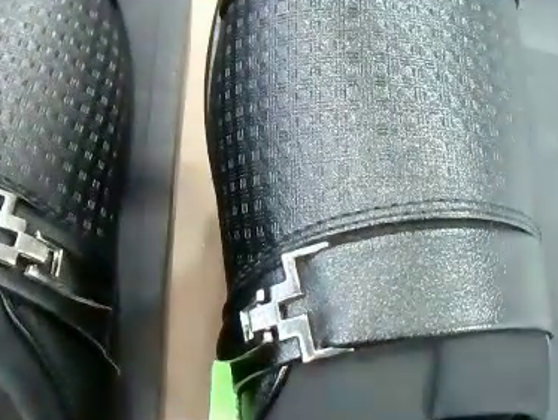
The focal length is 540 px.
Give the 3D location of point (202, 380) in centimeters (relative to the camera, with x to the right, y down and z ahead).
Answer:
(-3.0, 6.7, 20.3)

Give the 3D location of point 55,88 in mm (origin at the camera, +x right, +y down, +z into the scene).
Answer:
(-60, -34, 136)

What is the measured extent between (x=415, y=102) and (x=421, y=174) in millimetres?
15

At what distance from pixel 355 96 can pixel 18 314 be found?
0.089m

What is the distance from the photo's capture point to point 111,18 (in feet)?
0.515

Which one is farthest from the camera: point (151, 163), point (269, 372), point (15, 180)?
point (151, 163)

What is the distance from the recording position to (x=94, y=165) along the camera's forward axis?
145mm

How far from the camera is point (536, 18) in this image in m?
0.198

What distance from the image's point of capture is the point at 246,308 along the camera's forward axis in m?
0.110

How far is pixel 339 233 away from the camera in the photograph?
104 mm

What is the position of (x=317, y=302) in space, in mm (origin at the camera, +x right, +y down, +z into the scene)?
(7, 17, 101)

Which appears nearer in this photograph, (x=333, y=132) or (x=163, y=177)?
(x=333, y=132)

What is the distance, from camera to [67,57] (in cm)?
14.0

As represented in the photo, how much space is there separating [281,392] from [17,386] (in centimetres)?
6.2

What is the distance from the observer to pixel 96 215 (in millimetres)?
145

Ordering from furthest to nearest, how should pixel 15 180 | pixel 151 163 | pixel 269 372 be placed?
1. pixel 151 163
2. pixel 15 180
3. pixel 269 372

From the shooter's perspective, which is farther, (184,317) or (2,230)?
(184,317)

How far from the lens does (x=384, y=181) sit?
0.342ft

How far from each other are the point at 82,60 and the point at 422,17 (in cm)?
9.3

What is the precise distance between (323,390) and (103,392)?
0.074 m

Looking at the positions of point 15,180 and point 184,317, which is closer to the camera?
point 15,180

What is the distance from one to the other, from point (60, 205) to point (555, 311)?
0.682 ft

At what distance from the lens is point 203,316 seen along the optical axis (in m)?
0.199
